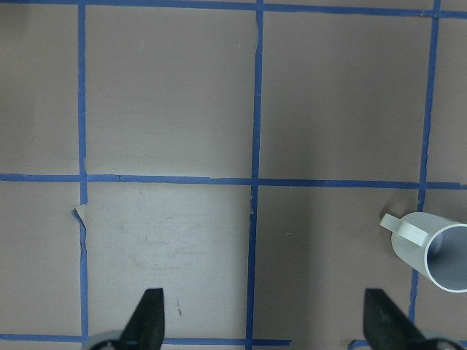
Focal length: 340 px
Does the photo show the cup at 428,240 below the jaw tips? no
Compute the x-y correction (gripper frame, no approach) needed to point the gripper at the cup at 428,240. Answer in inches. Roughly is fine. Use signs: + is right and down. (8, 2)
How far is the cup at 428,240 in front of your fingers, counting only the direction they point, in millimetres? 233
